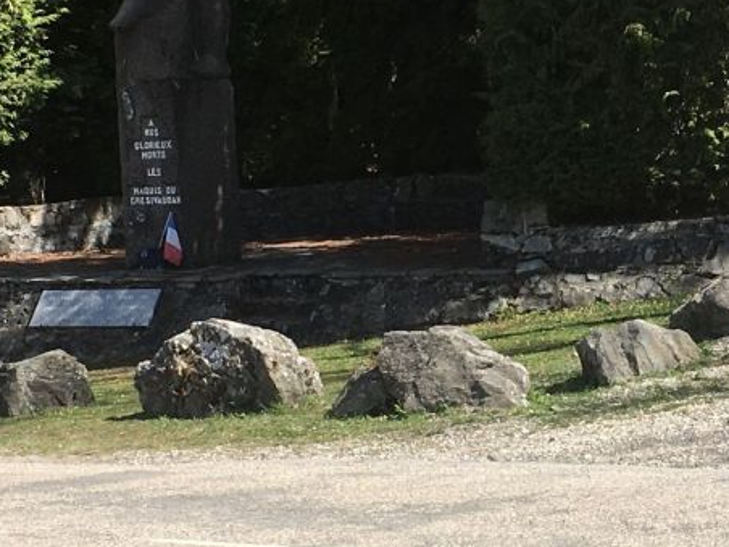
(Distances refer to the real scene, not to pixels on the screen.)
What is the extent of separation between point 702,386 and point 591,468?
2.67 meters

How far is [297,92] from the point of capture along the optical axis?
81.7ft

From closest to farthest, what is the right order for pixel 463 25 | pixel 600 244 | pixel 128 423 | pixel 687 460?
pixel 687 460, pixel 128 423, pixel 600 244, pixel 463 25

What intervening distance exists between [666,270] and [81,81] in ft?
29.3

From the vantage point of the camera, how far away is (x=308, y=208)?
24.2 metres

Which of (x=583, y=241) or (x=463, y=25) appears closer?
(x=583, y=241)

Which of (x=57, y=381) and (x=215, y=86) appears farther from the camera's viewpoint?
(x=215, y=86)

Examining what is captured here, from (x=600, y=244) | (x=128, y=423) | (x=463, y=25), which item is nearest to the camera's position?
(x=128, y=423)

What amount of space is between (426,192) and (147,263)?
4.71 m

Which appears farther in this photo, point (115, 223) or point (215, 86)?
point (115, 223)

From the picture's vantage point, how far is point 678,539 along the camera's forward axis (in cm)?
808

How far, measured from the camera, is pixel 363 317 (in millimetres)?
18785

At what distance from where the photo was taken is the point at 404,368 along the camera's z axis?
1270 cm

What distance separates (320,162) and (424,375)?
12.7 meters

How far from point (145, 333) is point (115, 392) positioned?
3.45 meters

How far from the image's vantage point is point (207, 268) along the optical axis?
66.1 feet

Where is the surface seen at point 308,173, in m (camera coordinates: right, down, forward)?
(-0.64, -1.17, 25.32)

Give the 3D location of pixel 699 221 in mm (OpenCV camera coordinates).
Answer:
(2816, -434, 18066)

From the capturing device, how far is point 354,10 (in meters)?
24.2

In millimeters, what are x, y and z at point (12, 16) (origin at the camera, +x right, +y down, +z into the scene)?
(-3772, -2755, 23533)

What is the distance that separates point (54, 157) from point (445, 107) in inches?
184

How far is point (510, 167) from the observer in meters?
19.1

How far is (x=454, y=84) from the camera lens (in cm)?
2407
